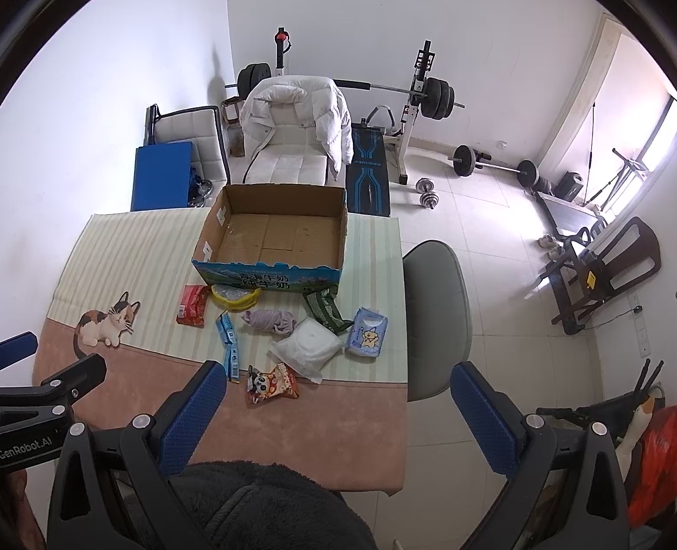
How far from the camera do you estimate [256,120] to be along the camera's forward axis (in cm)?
124.5

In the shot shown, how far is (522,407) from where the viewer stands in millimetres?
1109

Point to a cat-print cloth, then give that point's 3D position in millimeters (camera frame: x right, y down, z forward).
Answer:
(118, 251), at (-706, -82, 646)

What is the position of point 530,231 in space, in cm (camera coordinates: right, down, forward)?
(160.3, -37.8, 181.4)

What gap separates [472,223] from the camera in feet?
5.810

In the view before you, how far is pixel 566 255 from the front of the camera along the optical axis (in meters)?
1.366

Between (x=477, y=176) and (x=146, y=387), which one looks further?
(x=477, y=176)

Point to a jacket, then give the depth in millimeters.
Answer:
[331,119], 1237 millimeters

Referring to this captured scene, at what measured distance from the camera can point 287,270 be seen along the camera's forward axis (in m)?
0.531

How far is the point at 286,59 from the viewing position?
1474mm

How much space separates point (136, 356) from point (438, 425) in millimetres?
1234

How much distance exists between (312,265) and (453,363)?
0.390 metres

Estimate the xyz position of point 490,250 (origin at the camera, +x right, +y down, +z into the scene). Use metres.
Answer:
(1.057, -0.178, 1.655)

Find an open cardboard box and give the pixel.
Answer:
(340,234)

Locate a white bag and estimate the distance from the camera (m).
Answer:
[309, 345], 0.503 m

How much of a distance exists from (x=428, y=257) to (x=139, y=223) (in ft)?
2.930

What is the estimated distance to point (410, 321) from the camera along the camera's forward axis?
0.606 metres

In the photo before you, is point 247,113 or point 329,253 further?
point 247,113

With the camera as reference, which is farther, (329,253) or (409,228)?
(409,228)

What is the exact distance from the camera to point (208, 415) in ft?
0.309

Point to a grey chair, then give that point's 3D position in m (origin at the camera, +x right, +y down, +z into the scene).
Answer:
(436, 312), at (0.210, 0.080, 0.542)

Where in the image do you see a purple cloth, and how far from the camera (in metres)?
(271, 321), 0.543 metres

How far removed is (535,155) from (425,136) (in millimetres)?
1219
